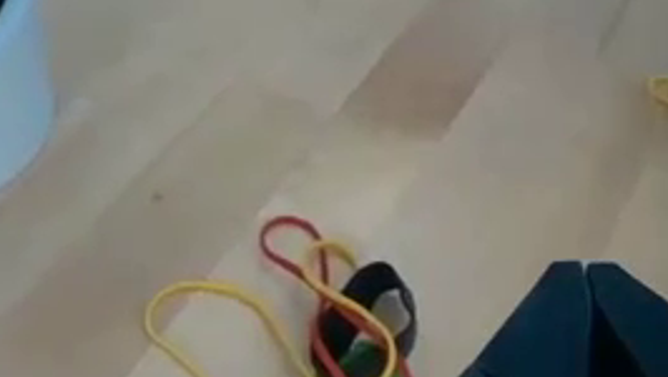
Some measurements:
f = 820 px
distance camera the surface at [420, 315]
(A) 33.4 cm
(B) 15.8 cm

A

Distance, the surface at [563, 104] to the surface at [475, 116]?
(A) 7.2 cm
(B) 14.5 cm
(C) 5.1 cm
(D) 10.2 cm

C

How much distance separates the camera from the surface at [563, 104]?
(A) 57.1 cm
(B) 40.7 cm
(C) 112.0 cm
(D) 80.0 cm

B

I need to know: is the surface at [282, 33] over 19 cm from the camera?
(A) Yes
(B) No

A

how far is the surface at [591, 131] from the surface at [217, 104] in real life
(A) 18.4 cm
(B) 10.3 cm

A

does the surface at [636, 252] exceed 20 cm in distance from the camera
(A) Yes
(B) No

A

